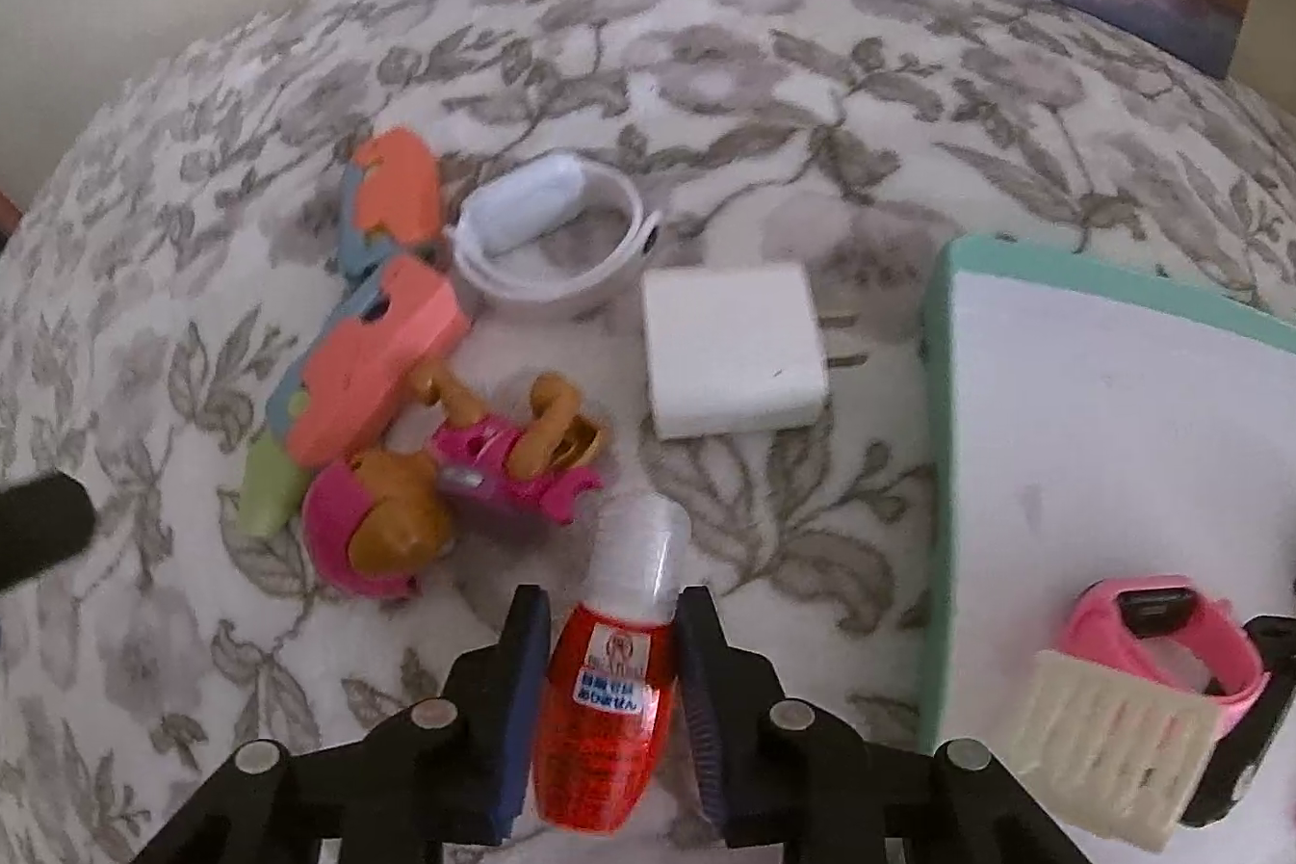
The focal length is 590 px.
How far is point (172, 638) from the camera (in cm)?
16.4
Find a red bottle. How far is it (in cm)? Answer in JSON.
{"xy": [607, 704], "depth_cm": 10.5}
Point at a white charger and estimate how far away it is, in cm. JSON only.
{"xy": [736, 344], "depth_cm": 13.5}
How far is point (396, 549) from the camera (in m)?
0.130
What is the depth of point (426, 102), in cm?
23.4
